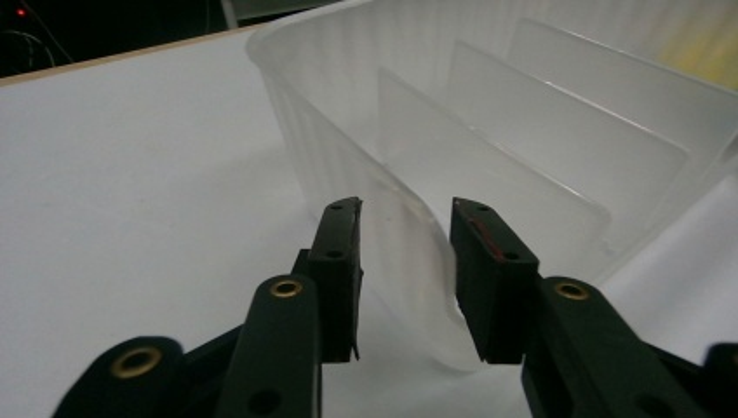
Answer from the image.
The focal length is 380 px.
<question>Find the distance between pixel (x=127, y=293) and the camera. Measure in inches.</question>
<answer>7.0 inches</answer>
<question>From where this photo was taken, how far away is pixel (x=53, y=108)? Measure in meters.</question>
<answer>0.291 meters</answer>
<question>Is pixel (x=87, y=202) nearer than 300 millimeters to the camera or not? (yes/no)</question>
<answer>yes</answer>
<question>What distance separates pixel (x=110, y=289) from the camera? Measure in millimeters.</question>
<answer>180 millimeters</answer>
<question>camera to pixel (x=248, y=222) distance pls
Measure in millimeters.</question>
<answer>206 millimeters</answer>
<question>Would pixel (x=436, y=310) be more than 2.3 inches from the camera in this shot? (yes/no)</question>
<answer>yes</answer>
